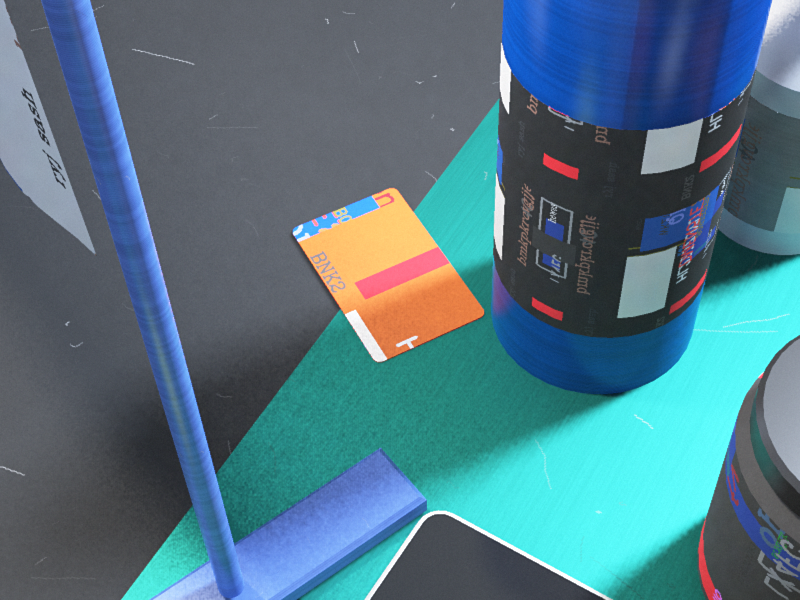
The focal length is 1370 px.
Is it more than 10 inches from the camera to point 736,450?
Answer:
Yes
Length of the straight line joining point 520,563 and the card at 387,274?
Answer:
It's about 6.1 inches.
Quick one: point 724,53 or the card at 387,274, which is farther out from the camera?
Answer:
The card at 387,274 is the more distant one.
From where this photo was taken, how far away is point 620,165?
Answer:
About 18.1 inches.
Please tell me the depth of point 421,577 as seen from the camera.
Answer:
Somewhere near 20.1 inches.
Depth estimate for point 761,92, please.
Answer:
Somewhere near 21.6 inches.
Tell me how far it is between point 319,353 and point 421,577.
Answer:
Straight line: 4.6 inches.
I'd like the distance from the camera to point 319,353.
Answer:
I'd say 23.1 inches.
